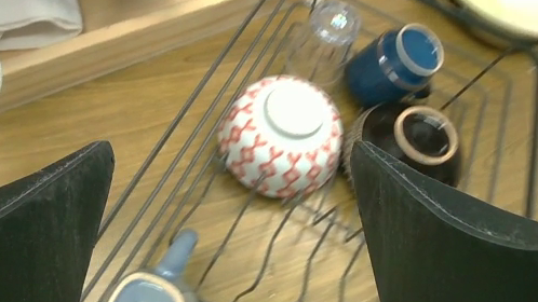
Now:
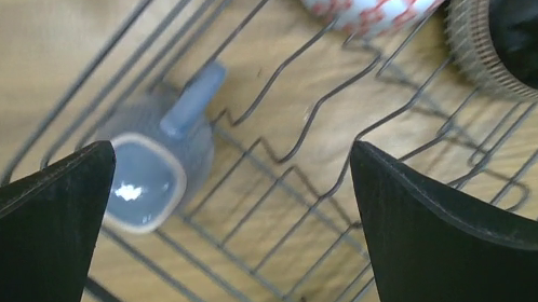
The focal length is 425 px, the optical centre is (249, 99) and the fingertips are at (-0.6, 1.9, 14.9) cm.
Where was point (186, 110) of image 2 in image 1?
[174, 256]
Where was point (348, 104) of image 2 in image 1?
[301, 257]
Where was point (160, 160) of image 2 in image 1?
[160, 291]
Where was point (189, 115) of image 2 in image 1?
[178, 260]
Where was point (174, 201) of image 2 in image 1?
out of view
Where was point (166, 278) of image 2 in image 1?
out of view
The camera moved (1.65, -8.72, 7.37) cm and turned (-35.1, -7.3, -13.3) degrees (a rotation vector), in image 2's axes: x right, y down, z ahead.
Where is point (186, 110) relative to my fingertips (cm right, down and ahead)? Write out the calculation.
Same point in image 1: (174, 256)
Lens distortion: small
Corrected for the turn = (174, 256) rotated by (35.1, 7.3, 13.3) degrees = (229, -26)
Shift in y = -26 - 110 = -136 px
Pixels from centre = -26 - 99 = -125 px
Depth = (focal length · move down - pixels from centre · move ahead) / shift = (425 · (-8.72) - (-125) · 7.37) / (-136) = (-3706 - (-921.25)) / (-136) = -2784.75 / (-136) = 20.5 cm
Right of the camera = (x - centre x) · depth / focal length = (186 - 249) · 20.5 / 425 = -3.0 cm
Down from the camera = (y - centre y) · depth / focal length = (110 - 99) · 20.5 / 425 = 0.5 cm
From the fingertips = (right, down, depth) - fingertips = (-3.0, 0.5, 20.5) - (-0.6, 1.9, 14.9) = (-2.4, -1.4, 5.6) cm
Between the fingers? no
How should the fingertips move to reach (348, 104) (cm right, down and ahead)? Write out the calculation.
Same point in image 1: (301, 257)
Lens distortion: small
Corrected for the turn = (301, 257) rotated by (35.1, 7.3, 13.3) degrees = (348, 4)
Shift in y = 4 - 104 = -100 px
Pixels from centre = 4 - 99 = -95 px
Depth = (focal length · move down - pixels from centre · move ahead) / shift = (425 · (-8.72) - (-95) · 7.37) / (-100) = (-3706 - (-700.15)) / (-100) = -3005.85 / (-100) = 30.1 cm
Right of the camera = (x - centre x) · depth / focal length = (348 - 249) · 30.1 / 425 = 7.0 cm
Down from the camera = (y - centre y) · depth / focal length = (104 - 99) · 30.1 / 425 = 0.4 cm
From the fingertips = (right, down, depth) - fingertips = (7.0, 0.4, 30.1) - (-0.6, 1.9, 14.9) = (7.6, -1.5, 15.2) cm
Between the fingers? no
